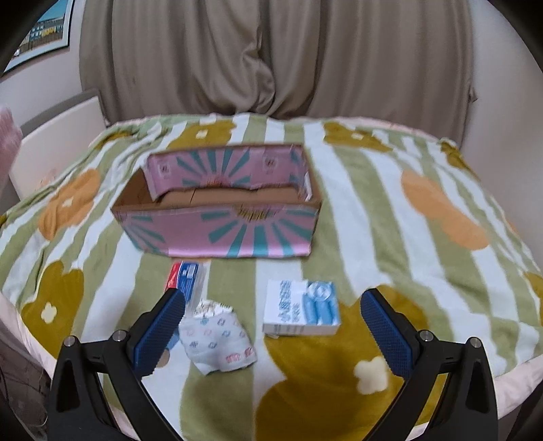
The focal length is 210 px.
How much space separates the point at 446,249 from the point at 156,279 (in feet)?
1.71

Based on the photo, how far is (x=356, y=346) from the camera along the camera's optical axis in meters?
0.20

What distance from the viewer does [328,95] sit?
826mm

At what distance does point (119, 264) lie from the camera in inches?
11.97

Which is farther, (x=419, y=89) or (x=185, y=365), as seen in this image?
(x=419, y=89)

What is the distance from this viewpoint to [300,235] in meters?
0.29

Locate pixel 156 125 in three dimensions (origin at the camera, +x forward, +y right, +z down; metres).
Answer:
(0.712, -0.495, -0.458)

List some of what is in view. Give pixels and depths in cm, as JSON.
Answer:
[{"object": "folded patterned cloth", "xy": [217, 342], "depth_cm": 17.5}]

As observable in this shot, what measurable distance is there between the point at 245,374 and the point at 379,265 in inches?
10.63

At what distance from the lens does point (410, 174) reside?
402 millimetres

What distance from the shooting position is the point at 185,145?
0.63 metres

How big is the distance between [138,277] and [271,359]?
250mm

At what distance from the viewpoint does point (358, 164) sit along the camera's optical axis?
46.0 cm

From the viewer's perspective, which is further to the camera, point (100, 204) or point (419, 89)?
point (419, 89)

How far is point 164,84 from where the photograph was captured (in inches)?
30.19

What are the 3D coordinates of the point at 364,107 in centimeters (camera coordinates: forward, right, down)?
(82.5, 46.1, -61.7)

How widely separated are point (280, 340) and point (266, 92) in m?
0.92
